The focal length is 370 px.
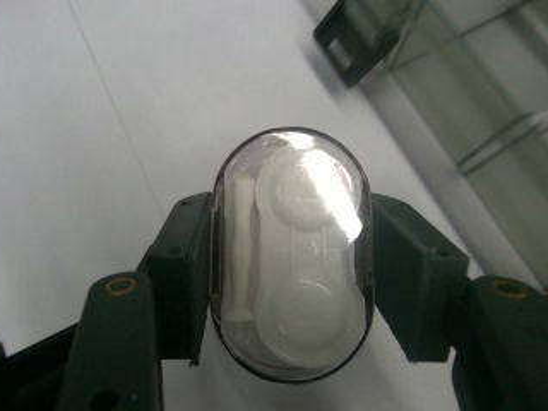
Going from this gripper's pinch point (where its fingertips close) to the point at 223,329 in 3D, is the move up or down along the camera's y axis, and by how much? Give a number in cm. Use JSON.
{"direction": "down", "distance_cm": 2.1}

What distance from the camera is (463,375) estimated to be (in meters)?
0.066

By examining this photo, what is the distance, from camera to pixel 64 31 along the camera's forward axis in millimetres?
160

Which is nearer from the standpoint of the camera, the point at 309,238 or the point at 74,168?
the point at 309,238

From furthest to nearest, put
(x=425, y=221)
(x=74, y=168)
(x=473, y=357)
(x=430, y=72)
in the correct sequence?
(x=74, y=168) > (x=430, y=72) > (x=425, y=221) > (x=473, y=357)

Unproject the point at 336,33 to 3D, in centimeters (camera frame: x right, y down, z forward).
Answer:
(2.3, -6.3, 13.8)

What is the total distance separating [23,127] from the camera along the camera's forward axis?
149 millimetres

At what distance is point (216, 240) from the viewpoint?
0.084 metres

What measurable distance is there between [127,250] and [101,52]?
0.088m

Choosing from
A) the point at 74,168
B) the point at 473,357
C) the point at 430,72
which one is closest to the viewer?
the point at 473,357

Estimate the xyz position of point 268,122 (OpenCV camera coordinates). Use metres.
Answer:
(-0.003, -0.033, 0.147)

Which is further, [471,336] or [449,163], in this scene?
[449,163]

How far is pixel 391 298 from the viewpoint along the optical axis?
0.271ft

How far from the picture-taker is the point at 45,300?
13.2 centimetres

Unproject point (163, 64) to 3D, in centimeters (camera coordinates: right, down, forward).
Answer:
(-4.7, -6.0, 15.4)

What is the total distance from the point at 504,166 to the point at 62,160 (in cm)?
15.6

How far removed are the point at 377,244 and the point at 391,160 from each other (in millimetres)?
62

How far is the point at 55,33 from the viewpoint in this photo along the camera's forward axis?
160 mm

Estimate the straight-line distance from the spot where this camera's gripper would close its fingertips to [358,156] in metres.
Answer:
0.048

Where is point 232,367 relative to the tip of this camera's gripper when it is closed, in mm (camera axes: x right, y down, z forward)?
(-17, 49, 13)

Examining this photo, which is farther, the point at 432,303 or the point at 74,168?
the point at 74,168

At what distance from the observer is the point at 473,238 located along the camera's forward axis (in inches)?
5.25

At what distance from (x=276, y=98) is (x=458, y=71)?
0.066 m

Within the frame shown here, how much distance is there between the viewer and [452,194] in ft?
0.450

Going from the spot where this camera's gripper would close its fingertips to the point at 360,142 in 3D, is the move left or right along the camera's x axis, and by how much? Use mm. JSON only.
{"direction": "right", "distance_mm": 30}

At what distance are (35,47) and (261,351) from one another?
0.165 m
